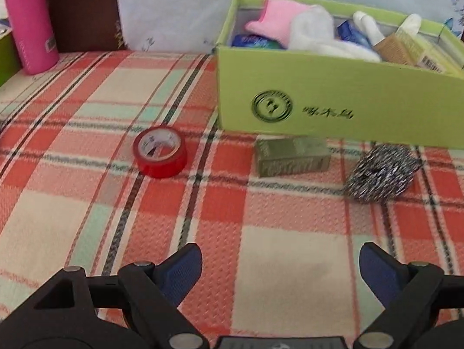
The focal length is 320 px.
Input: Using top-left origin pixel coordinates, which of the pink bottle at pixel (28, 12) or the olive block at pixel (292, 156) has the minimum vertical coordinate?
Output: the pink bottle
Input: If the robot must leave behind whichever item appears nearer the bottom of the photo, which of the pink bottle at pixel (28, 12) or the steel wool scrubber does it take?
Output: the pink bottle
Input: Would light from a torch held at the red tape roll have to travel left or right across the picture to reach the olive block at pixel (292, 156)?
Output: right
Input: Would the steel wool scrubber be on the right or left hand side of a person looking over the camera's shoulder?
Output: right
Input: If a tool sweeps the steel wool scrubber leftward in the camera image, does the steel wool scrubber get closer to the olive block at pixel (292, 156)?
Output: yes
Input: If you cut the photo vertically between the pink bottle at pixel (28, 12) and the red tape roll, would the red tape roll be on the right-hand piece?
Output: yes
